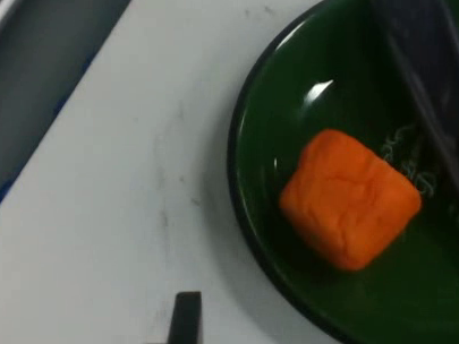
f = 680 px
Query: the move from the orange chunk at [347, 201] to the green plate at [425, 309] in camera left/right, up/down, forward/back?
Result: right by 4.4 cm / down by 5.5 cm / forward by 2.8 cm
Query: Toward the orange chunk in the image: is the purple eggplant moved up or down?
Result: down
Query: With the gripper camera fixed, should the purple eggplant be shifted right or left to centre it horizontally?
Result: left
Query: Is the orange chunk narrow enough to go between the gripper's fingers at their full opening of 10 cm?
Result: yep
